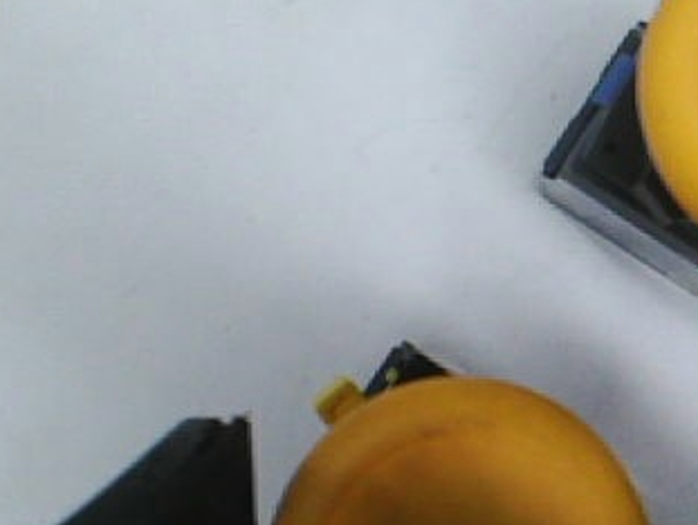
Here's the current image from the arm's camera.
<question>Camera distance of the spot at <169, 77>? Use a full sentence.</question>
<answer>In this image, the depth of the spot at <169, 77> is roughly 186 mm.</answer>
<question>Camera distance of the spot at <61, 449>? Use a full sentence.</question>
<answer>In this image, the depth of the spot at <61, 449> is roughly 184 mm.</answer>
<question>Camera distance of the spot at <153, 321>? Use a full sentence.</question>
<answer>In this image, the depth of the spot at <153, 321> is roughly 185 mm.</answer>
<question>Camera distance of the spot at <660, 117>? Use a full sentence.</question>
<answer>In this image, the depth of the spot at <660, 117> is roughly 109 mm.</answer>
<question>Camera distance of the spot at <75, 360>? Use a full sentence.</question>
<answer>In this image, the depth of the spot at <75, 360> is roughly 185 mm.</answer>
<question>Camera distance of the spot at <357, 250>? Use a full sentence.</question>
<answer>In this image, the depth of the spot at <357, 250> is roughly 183 mm.</answer>
